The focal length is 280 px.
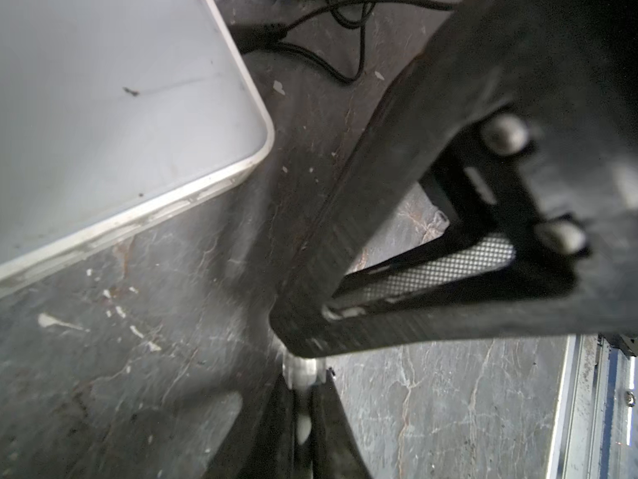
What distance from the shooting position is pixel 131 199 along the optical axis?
2.52 inches

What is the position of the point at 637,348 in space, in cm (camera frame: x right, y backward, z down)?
(24.7, -23.6, 7.9)

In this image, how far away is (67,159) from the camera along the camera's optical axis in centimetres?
5.8

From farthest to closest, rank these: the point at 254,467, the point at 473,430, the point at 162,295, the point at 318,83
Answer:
the point at 473,430, the point at 318,83, the point at 162,295, the point at 254,467

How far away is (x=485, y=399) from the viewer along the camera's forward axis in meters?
0.154

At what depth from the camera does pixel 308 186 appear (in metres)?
0.115

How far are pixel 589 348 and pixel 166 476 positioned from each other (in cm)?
27.5

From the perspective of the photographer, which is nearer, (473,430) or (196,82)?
(196,82)

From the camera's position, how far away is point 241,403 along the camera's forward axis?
92mm

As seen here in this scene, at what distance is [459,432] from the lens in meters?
0.142

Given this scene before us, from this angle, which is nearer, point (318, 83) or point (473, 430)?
point (318, 83)

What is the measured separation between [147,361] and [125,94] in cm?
6.8

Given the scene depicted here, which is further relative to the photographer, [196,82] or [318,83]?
[318,83]

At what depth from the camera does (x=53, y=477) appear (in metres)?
0.068

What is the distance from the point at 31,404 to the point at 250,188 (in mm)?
81

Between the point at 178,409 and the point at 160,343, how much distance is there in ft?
0.063

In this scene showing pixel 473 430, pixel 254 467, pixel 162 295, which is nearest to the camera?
pixel 254 467

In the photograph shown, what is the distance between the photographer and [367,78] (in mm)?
138

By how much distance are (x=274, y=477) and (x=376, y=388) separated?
0.218 ft

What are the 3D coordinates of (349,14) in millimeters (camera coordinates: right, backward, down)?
(15, -137, -104)

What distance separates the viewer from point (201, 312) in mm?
89

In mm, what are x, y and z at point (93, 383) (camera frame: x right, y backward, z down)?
(-61, -74, 36)

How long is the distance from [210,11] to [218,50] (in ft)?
0.038
